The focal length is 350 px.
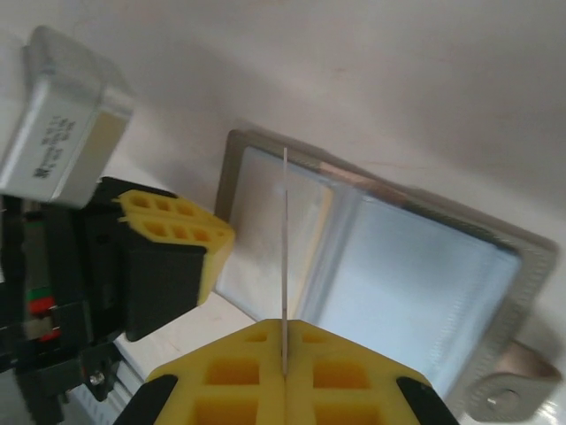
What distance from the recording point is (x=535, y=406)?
0.137 m

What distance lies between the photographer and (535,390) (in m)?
0.136

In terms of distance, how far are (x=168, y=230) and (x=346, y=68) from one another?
0.110 meters

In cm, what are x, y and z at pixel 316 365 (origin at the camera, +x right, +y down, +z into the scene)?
(0.7, 3.1, 7.0)

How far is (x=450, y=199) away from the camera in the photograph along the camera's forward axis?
144 millimetres

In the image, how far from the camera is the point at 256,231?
20.2cm

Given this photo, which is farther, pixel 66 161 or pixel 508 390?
pixel 508 390

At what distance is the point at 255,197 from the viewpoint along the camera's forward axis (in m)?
0.199

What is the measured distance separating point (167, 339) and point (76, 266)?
0.177m

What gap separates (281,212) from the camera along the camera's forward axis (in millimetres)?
189

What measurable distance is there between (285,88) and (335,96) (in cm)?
2.9

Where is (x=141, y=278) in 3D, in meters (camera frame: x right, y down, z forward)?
(-0.057, 0.027, 0.143)

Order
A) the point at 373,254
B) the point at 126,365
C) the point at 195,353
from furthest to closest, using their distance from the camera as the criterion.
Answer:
the point at 126,365 → the point at 373,254 → the point at 195,353

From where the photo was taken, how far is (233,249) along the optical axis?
21.5 centimetres

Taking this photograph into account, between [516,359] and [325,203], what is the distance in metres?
0.102

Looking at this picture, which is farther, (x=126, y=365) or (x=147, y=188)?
(x=126, y=365)

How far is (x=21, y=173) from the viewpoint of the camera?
0.099 meters

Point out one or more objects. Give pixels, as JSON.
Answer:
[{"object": "thin white-grey credit card", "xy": [284, 238]}]
